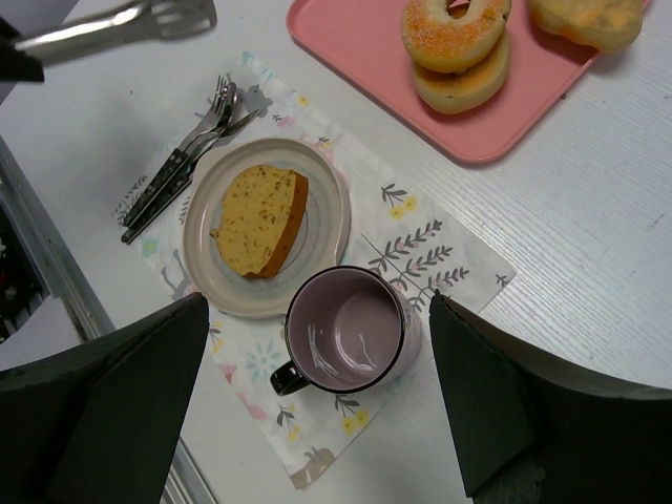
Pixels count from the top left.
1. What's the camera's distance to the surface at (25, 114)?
About 65.3 centimeters.
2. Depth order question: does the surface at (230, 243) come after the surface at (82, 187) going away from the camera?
No.
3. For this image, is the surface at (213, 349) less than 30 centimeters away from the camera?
No.
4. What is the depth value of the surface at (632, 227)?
That's 30.9 centimeters.
